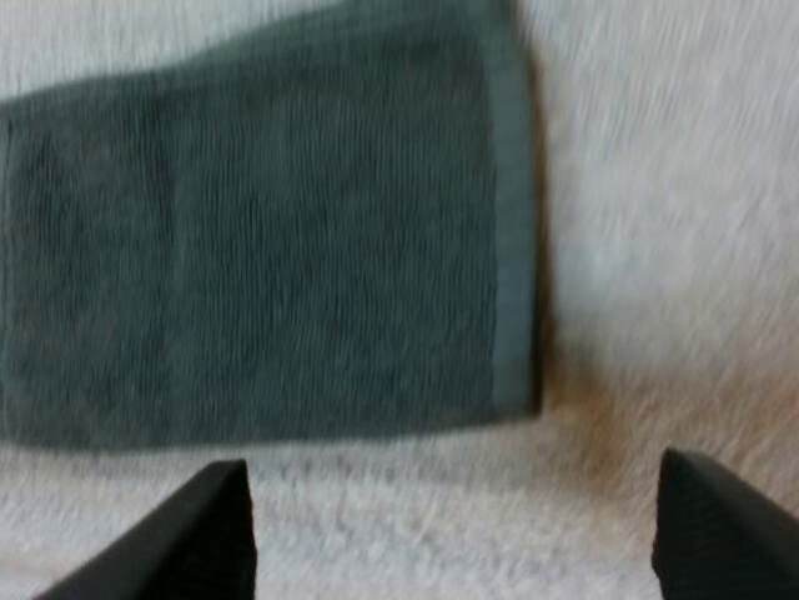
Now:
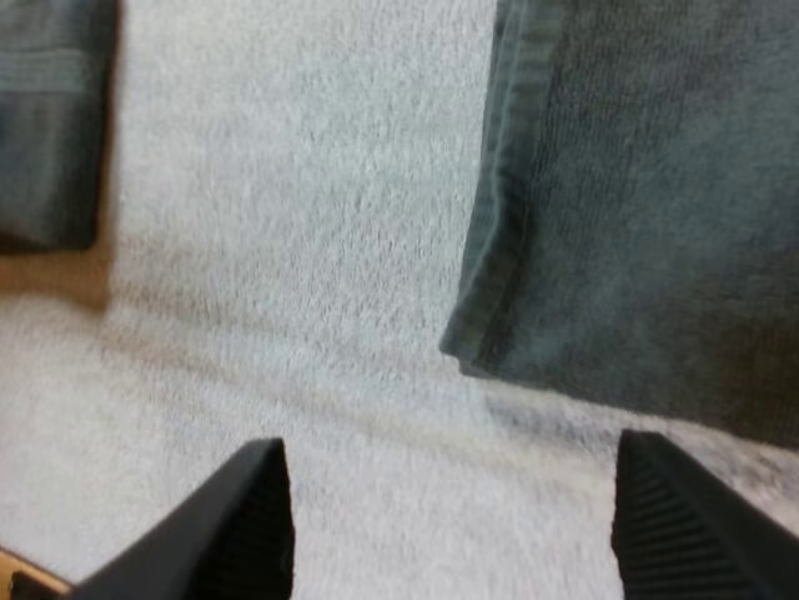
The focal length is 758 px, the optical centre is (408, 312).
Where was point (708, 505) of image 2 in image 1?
on the gripper
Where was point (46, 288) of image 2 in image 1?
out of view
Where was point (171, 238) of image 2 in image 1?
out of view
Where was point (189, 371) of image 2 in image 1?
out of view
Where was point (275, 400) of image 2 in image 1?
out of view
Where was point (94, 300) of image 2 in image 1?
out of view
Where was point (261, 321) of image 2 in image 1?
out of view
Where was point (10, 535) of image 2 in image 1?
out of view
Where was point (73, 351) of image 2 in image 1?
out of view
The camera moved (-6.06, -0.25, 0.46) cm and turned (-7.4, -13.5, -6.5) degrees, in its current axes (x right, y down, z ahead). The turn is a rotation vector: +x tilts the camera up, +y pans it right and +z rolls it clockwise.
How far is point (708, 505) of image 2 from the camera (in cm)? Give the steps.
In image 1: it moves with the camera, so can't triangulate
Depth by eye ≈ 8.9 cm
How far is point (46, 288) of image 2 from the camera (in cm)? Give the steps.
In image 1: out of view, so can't triangulate
Depth by eye ≈ 48.7 cm
